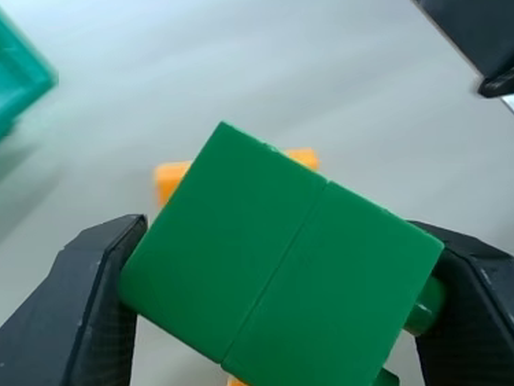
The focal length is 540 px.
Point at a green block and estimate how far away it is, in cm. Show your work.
Pixel: (284, 276)
Endpoints: (168, 204), (393, 343)
Apparent span = √((393 − 168)² + (343 − 204)²) = 264 px
Real span ≈ 3.9 cm
Distance from the camera = focal length × real span ÷ apparent span = 540 × 3.9 ÷ 264 = 8.0 cm
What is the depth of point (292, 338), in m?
0.079
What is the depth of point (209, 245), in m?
0.082
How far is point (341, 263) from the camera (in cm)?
8.0
